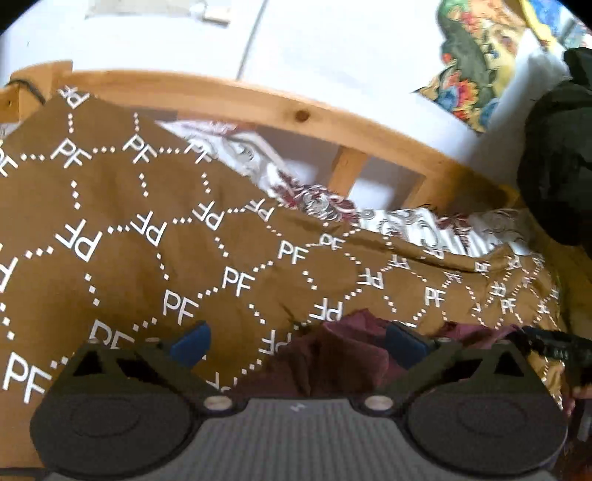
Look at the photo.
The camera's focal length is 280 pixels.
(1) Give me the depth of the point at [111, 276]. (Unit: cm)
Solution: 17 centimetres
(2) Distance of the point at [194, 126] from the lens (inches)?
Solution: 12 inches
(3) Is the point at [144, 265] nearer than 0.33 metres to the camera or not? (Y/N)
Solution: Y
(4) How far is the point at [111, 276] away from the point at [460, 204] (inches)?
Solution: 25 inches
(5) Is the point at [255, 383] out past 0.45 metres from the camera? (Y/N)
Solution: N
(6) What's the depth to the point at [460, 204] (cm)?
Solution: 54 centimetres
